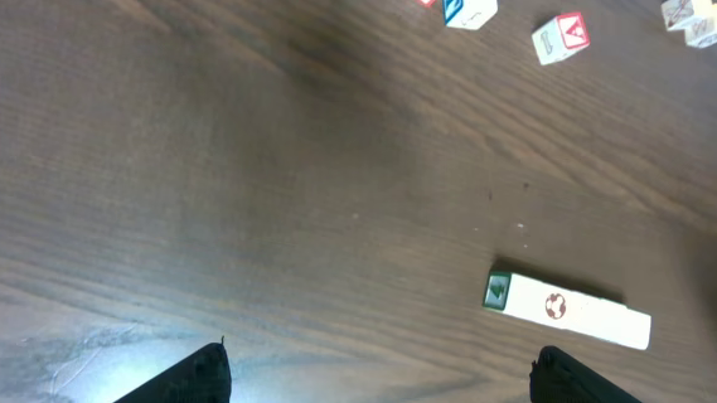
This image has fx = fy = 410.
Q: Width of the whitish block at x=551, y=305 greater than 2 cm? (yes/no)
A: Yes
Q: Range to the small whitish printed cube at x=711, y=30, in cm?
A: 41.0
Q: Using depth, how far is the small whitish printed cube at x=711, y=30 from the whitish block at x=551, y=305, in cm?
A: 34.3
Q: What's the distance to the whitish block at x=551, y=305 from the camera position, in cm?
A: 31.1
